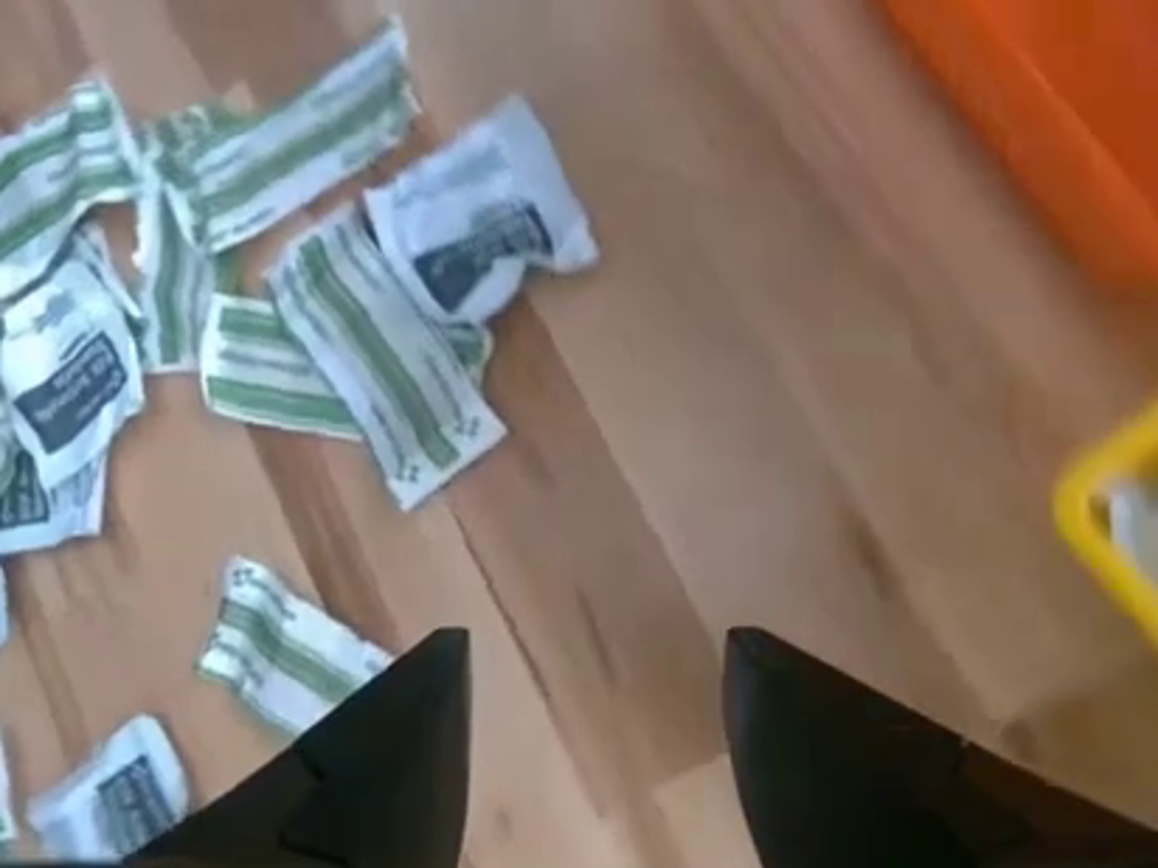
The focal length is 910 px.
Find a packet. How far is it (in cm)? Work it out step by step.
Position in the image: (479, 214)
Endpoints: (392, 265), (564, 174)
Size in the image = √((564 − 392)² + (265 − 174)²) = 195 px
True size ≈ 5.1 cm
Depth = focal length × true size / size in the image = 910 × 5.1 / 195 = 23.8 cm
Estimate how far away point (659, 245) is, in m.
0.223
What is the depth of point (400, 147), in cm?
24.9
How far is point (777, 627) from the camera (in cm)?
20.7
